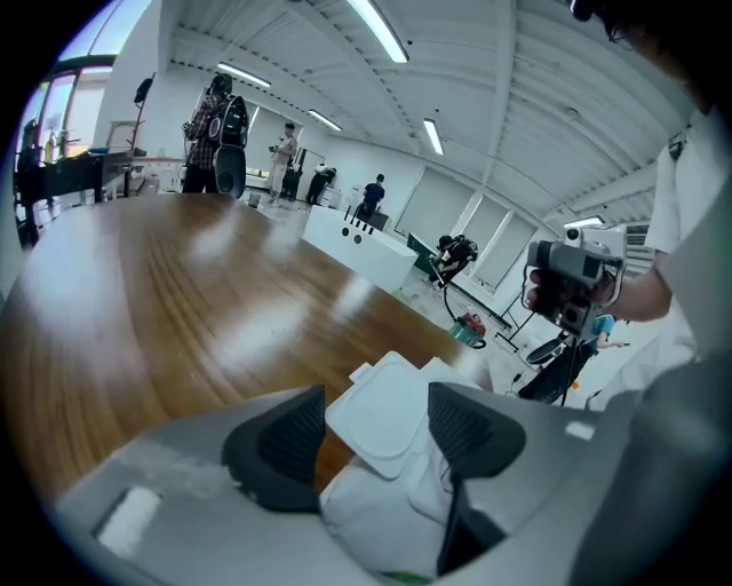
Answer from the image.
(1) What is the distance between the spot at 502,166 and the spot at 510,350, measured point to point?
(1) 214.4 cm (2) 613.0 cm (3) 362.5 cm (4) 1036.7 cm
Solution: 3
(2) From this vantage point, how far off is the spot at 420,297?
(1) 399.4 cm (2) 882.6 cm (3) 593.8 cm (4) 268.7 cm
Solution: 4
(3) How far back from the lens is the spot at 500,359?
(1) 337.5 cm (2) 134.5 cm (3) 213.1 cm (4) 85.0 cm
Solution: 3
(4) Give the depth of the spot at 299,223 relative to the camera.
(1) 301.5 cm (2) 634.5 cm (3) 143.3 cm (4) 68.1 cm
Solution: 1
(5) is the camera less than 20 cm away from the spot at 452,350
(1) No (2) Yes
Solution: 1
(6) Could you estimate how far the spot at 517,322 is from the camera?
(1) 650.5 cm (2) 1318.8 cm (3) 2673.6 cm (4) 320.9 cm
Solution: 4
